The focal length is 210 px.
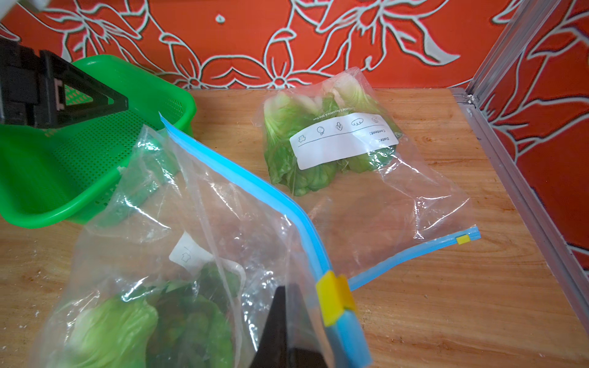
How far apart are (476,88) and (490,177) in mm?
263

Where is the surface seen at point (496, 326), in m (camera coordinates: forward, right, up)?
(0.226, 0.230, -0.151)

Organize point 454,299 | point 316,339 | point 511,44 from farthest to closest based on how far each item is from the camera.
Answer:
point 511,44 > point 454,299 > point 316,339

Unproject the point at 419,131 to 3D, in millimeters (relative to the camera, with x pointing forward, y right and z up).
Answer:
(398, 254, 86)

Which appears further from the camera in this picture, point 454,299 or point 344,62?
point 344,62

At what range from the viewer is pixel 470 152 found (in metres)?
0.37

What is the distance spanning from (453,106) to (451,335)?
1.341 ft

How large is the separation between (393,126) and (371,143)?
5.6cm

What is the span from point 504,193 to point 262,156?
1.293 feet

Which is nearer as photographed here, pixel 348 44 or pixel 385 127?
pixel 385 127

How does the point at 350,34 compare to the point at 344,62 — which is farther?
the point at 344,62

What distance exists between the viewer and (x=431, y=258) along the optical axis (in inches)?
10.64

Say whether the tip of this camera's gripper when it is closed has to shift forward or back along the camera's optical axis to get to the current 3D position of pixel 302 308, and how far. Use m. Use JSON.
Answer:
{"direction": "back", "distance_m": 0.018}

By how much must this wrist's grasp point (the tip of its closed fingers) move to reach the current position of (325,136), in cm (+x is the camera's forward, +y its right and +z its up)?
(18.3, 5.0, 10.4)

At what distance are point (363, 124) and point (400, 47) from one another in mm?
301

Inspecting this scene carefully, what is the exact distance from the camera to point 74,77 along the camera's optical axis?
23.7cm

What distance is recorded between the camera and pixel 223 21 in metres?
0.45

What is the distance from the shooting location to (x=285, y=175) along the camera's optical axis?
0.31 m

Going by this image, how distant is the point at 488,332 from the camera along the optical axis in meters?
0.22

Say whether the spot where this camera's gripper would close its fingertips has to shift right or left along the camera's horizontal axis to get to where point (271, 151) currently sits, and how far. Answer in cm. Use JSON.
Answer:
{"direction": "left", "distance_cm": 2.6}

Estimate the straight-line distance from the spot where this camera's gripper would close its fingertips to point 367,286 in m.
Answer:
0.20

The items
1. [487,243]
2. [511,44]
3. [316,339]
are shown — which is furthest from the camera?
[511,44]

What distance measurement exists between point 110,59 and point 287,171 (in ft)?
1.51

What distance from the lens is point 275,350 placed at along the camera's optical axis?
0.200 ft

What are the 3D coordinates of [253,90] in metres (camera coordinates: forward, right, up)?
(0.519, -0.087, 0.209)

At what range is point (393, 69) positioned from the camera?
1.609 ft

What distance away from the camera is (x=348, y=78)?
343mm
